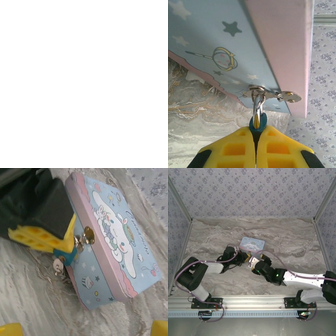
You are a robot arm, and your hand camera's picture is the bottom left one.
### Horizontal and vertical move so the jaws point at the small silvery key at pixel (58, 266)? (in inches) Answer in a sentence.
That's 1.1 inches to the left and 0.0 inches up.

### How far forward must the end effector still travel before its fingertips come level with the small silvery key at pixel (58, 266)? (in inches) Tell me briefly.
Something like 3.2 inches.

